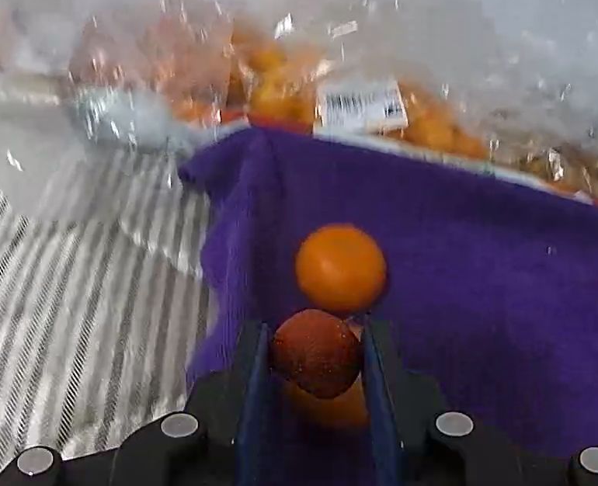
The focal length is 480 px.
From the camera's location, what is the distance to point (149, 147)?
0.248 m

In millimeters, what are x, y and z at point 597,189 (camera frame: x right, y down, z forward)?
(255, -42, 349)

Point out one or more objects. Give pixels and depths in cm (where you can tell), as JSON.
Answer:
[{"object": "purple towel", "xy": [485, 249], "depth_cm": 26.8}, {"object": "dark fruit", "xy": [318, 354], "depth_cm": 11.5}, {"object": "orange", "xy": [332, 406]}]

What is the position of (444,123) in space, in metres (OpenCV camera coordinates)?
(0.101, -0.083, 0.315)

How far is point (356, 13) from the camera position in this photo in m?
0.289

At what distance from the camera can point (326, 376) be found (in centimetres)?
11.6

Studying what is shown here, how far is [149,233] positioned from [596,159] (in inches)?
14.12

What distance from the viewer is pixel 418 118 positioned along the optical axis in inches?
12.17

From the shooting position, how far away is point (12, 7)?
0.221m

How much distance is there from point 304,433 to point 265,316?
0.047 metres

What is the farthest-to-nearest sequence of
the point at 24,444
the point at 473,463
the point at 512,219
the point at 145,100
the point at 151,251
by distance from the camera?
1. the point at 512,219
2. the point at 145,100
3. the point at 151,251
4. the point at 24,444
5. the point at 473,463

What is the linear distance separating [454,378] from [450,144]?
0.172m

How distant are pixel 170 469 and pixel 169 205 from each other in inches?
7.34

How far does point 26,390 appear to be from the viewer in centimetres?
15.4

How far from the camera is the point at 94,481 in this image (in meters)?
0.069

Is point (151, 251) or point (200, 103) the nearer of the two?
point (151, 251)

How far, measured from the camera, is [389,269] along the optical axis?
0.239 metres

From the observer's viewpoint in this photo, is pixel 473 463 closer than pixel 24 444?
Yes
